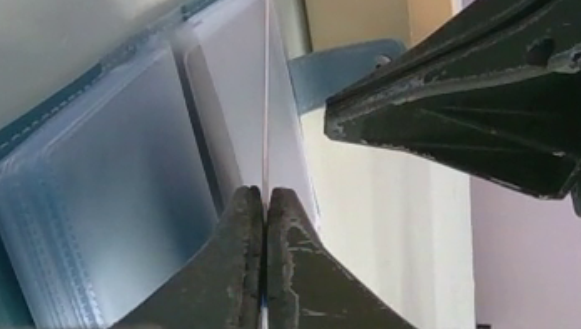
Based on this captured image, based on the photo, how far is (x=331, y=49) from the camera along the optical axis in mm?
280

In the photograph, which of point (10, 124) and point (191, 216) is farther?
point (191, 216)

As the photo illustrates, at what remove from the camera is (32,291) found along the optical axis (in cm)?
13.0

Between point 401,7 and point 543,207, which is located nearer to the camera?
point 401,7

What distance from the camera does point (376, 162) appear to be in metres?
0.381

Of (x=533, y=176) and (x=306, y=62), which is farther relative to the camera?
(x=306, y=62)

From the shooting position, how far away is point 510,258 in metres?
0.738

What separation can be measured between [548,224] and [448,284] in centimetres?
21.1

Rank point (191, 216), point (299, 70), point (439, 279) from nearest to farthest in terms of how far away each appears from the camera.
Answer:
point (191, 216) → point (299, 70) → point (439, 279)

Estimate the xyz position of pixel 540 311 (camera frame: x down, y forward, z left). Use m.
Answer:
(0.146, 0.731, -0.249)

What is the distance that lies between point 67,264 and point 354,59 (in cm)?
14.5

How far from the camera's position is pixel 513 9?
0.668ft

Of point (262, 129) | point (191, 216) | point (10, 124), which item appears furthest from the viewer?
point (262, 129)

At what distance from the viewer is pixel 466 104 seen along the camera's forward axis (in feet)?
0.736

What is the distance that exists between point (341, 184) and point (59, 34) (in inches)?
7.66

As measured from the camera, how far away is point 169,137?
0.571 feet

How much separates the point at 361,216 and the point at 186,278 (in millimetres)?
263

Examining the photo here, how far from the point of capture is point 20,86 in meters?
0.141

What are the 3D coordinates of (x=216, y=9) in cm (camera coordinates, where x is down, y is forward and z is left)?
(-4.4, 20.1, 2.1)

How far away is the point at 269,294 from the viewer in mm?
94

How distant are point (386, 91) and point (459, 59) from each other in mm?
26

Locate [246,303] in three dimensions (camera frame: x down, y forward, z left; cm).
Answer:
(1.7, 8.9, 0.5)

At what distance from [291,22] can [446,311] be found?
1.125 feet
